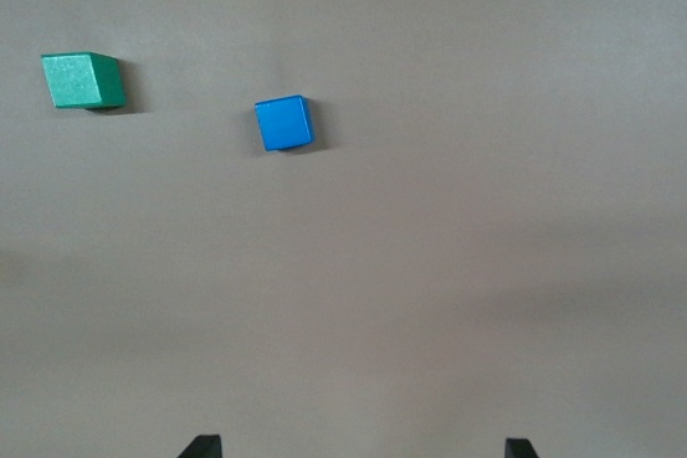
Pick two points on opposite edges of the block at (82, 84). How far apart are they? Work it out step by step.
Physical size ~ 5.1 cm
Opposite edges: (81, 52), (84, 106)
Size in the image = sqrt((84 - 81)**2 + (106 - 52)**2) = 54 px
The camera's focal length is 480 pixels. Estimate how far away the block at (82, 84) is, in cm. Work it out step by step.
Depth = focal length * physical size / size in the image = 480 * 5.1 / 54 = 45.3 cm
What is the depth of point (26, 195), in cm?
55.2
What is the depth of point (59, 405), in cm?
63.6
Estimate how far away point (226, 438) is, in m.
0.667
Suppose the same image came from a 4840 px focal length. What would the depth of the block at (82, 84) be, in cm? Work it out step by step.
Depth = focal length * physical size / size in the image = 4840 * 5.1 / 54 = 457.1 cm
